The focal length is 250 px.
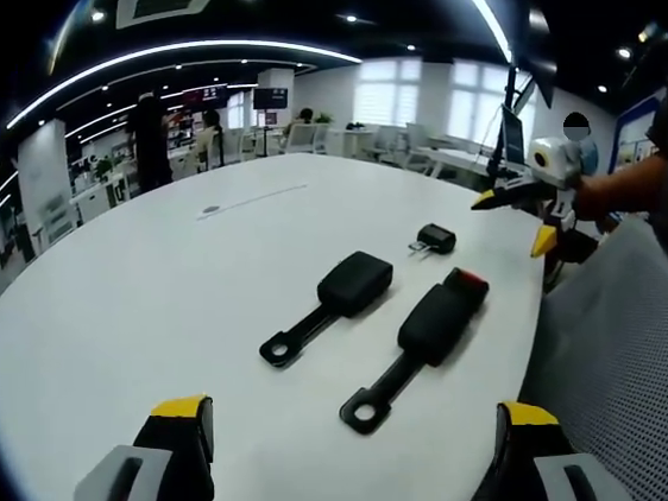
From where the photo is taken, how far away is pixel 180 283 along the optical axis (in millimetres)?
284

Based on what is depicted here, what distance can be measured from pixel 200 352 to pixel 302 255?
182 mm

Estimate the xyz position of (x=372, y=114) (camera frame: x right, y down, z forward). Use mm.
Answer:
(685, -2656, 4370)

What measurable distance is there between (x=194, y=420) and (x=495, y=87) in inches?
184.44

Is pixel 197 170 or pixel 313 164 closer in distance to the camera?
pixel 313 164

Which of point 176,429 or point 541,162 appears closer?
point 176,429

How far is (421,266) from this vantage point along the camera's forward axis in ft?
1.043

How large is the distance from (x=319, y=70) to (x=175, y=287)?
20.057ft

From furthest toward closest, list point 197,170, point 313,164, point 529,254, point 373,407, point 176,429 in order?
point 197,170
point 313,164
point 529,254
point 373,407
point 176,429

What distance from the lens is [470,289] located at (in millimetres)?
233

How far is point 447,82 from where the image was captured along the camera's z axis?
334.6 centimetres

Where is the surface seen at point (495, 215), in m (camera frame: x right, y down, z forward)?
(0.383, -0.096, 0.519)

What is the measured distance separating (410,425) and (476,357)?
9.5 centimetres

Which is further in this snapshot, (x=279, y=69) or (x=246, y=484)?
(x=279, y=69)

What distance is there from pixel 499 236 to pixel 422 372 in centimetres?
36.4

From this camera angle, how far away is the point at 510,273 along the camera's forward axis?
0.308 m

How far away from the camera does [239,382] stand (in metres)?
0.174

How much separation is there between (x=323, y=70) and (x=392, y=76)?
1.691 m

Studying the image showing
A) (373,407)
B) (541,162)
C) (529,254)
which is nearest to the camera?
(373,407)

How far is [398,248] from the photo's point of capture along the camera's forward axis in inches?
14.05

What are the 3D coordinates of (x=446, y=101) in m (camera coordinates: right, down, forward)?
(1.825, -2.630, 3.500)

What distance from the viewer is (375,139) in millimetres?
4283

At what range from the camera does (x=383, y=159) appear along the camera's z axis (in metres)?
4.300
